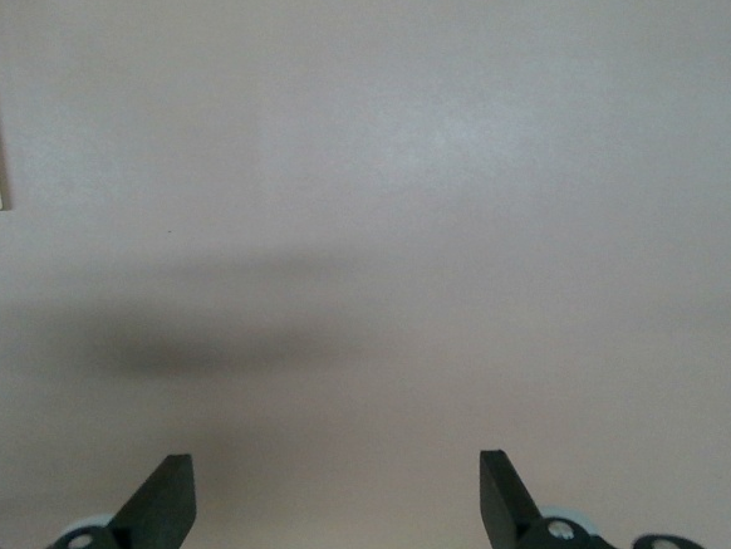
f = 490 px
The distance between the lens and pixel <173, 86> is 0.54 meters.
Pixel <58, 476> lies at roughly 0.62 meters from the camera.
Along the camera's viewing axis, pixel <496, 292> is 0.58 meters out.
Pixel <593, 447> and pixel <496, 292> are 0.25 meters apart.
